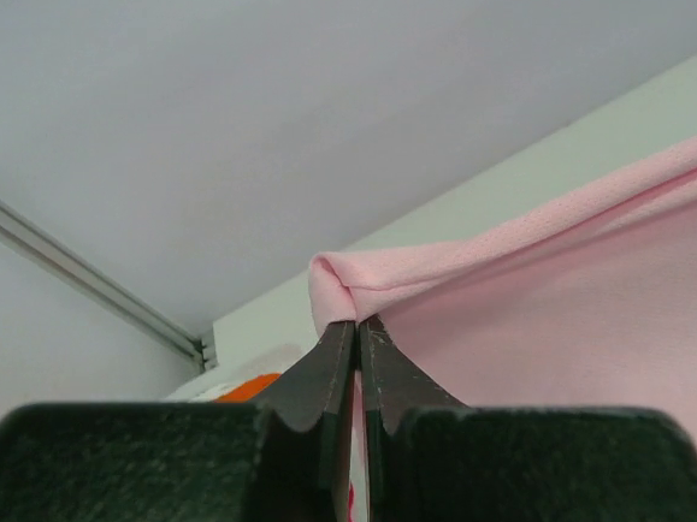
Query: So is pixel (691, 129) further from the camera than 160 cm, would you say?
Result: No
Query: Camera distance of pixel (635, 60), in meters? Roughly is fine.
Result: 0.71
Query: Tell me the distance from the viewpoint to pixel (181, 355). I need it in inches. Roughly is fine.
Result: 32
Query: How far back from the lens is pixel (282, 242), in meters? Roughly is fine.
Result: 0.77
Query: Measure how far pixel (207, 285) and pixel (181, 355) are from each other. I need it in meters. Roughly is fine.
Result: 0.14
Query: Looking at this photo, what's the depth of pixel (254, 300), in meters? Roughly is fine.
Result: 0.84
